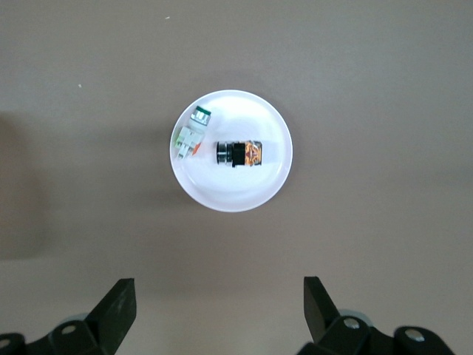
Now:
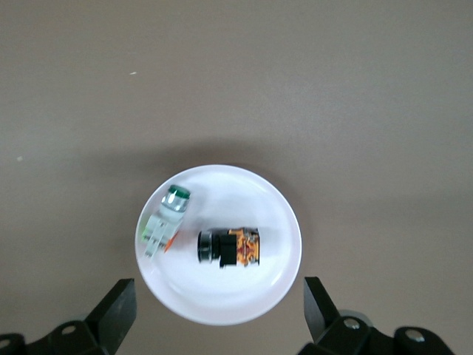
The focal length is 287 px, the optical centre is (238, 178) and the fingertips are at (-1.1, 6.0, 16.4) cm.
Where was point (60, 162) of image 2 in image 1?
[111, 88]
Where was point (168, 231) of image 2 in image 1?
[195, 139]
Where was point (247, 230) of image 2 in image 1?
[253, 141]
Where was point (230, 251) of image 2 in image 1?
[240, 154]
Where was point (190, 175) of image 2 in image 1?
[211, 99]
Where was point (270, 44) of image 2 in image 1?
out of view
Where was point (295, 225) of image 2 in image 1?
[288, 139]
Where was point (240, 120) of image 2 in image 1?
[250, 57]
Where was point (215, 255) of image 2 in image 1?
[229, 158]
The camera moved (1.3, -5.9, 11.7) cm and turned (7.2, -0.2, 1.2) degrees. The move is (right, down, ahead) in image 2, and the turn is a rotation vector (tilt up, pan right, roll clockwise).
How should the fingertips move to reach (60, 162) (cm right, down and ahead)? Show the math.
Match in image 1: (111, 88)
Lens distortion: small
Corrected for the turn = (111, 88) rotated by (-7.2, 0.2, -1.2) degrees = (115, 129)
Shift in x = 115 - 60 = 55 px
Pixels from centre = 115 - 238 = -123 px
Depth = (focal length × move right - pixels from centre × move ahead) / shift = (287 × 1.3 - (-123) × 11.7) / 55 = (373.1 - (-1439.1)) / 55 = 1812.2 / 55 = 32.9 cm
Right of the camera = (x - centre x) × depth / focal length = (60 - 238) × 32.9 / 287 = -20.4 cm
Down from the camera = (y - centre y) × depth / focal length = (162 - 178) × 32.9 / 287 = -1.8 cm
From the fingertips = (right, down, depth) - fingertips = (-20.4, -1.8, 32.9) - (-1.1, 6.0, 16.4) = (-19.3, -7.8, 16.5) cm
Between the fingers? no
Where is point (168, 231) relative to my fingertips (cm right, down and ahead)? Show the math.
Match in image 1: (195, 139)
Lens distortion: small
Corrected for the turn = (195, 139) rotated by (-7.2, 0.2, -1.2) degrees = (196, 176)
Shift in y = 176 - 231 = -55 px
Pixels from centre = 176 - 178 = -2 px
Depth = (focal length × move down - pixels from centre × move ahead) / shift = (287 × (-5.9) - (-2) × 11.7) / (-55) = (-1693.3 - (-23.4)) / (-55) = -1669.9 / (-55) = 30.4 cm
Right of the camera = (x - centre x) × depth / focal length = (168 - 238) × 30.4 / 287 = -7.4 cm
Down from the camera = (y - centre y) × depth / focal length = (231 - 178) × 30.4 / 287 = 5.6 cm
From the fingertips = (right, down, depth) - fingertips = (-7.4, 5.6, 30.4) - (-1.1, 6.0, 16.4) = (-6.3, -0.4, 14.0) cm
Between the fingers? no
